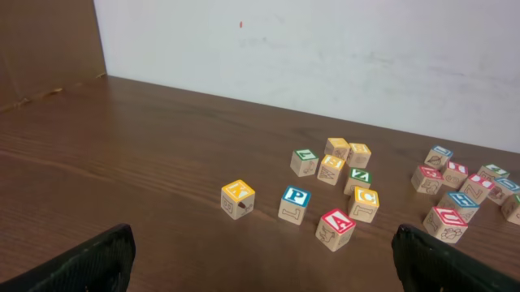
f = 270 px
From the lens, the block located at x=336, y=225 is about 29 cm away.
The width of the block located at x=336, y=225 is 4 cm.
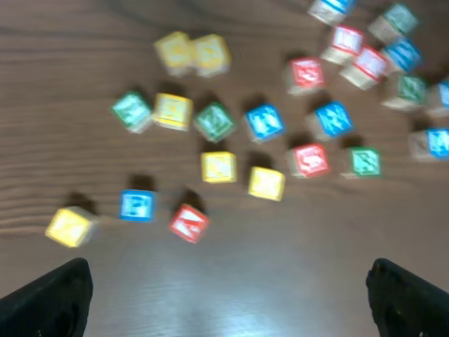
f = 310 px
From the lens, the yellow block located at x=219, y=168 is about 32 cm away.
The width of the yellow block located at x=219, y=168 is 3 cm.
